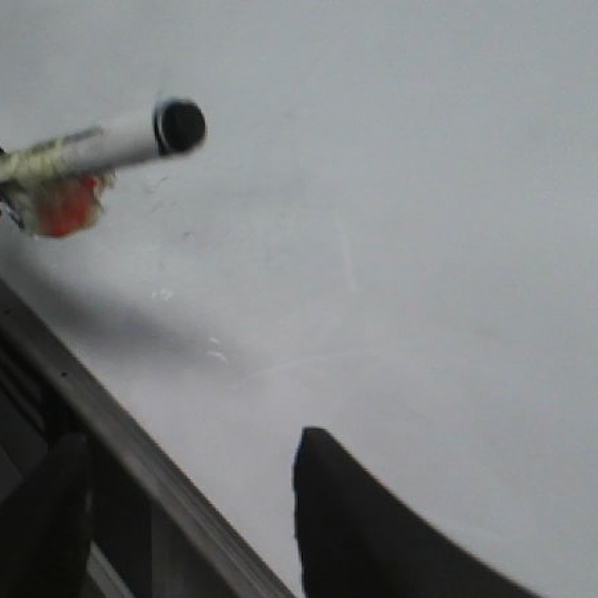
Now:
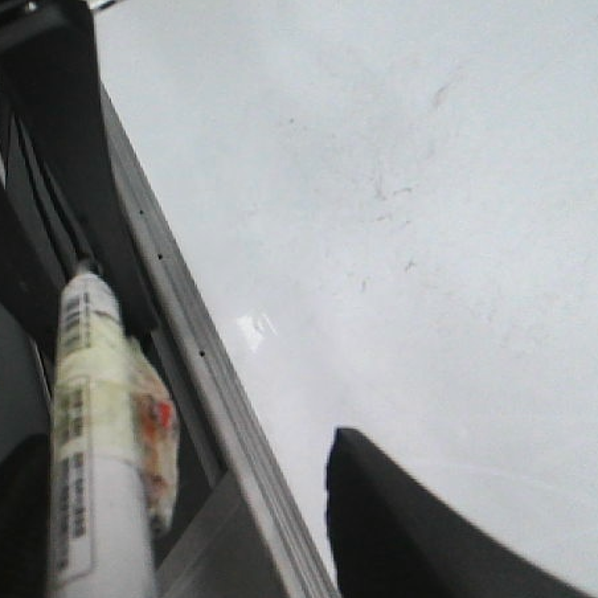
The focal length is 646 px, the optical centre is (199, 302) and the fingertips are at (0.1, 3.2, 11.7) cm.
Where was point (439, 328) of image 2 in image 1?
[223, 274]
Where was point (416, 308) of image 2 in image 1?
[201, 266]
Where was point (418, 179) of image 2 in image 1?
[169, 169]
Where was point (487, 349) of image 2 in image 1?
[257, 274]
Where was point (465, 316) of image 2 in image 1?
[235, 257]
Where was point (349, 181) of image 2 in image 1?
[124, 190]
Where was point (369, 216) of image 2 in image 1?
[146, 211]
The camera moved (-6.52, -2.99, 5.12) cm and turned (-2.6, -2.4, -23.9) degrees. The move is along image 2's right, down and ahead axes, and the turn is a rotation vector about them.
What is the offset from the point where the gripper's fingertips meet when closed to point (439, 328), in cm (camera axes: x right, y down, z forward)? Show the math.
In image 1: (223, 274)
Lens distortion: small
With the camera's turn undone = (223, 274) rotated by (2.6, 2.4, 23.9) degrees = (265, 263)
Parallax in x = 265 - 439 = -174 px
Pixels from centre = 265 - 199 = 66 px
Depth = (focal length * move right - pixels from centre * move ahead) / parallax = (646 * (-6.52) - 66 * 5.12) / (-174) = (-4211.92 - 337.92) / (-174) = -4549.84 / (-174) = 26.1 cm
Right of the camera = (x - centre x) * depth / focal length = (439 - 199) * 26.1 / 646 = 9.7 cm
Down from the camera = (y - centre y) * depth / focal length = (328 - 302) * 26.1 / 646 = 1.1 cm
Offset = (right, down, depth) - fingertips = (9.7, 1.1, 26.1) - (0.1, 3.2, 11.7) = (9.6, -2.1, 14.4) cm
Would the fingertips close on that exact spot? no
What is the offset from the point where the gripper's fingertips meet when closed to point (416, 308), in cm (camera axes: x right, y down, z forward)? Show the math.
In image 1: (201, 266)
Lens distortion: small
With the camera's turn undone = (201, 266) rotated by (2.6, 2.4, 23.9) degrees = (248, 247)
Parallax in x = 248 - 416 = -168 px
Pixels from centre = 248 - 199 = 49 px
Depth = (focal length * move right - pixels from centre * move ahead) / parallax = (646 * (-6.52) - 49 * 5.12) / (-168) = (-4211.92 - 250.88) / (-168) = -4462.8 / (-168) = 26.6 cm
Right of the camera = (x - centre x) * depth / focal length = (416 - 199) * 26.6 / 646 = 8.9 cm
Down from the camera = (y - centre y) * depth / focal length = (308 - 302) * 26.6 / 646 = 0.2 cm
Offset = (right, down, depth) - fingertips = (8.9, 0.2, 26.6) - (0.1, 3.2, 11.7) = (8.8, -3.0, 14.9) cm
Would the fingertips close on that exact spot? no
